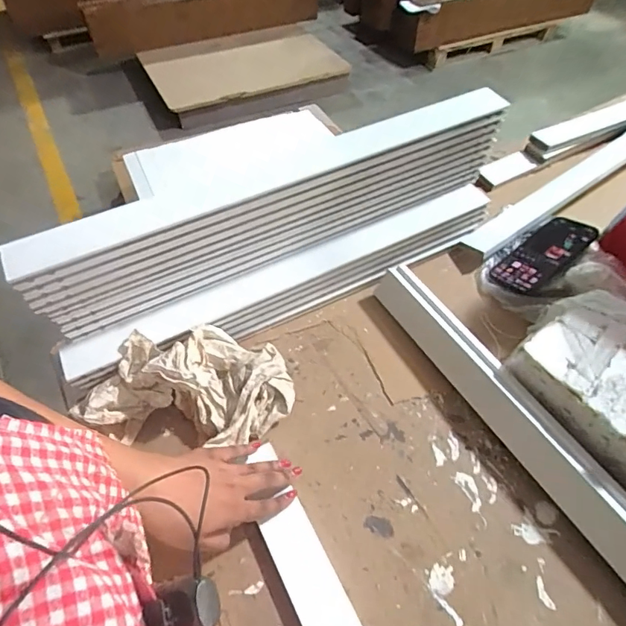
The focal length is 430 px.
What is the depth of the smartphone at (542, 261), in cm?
69.9
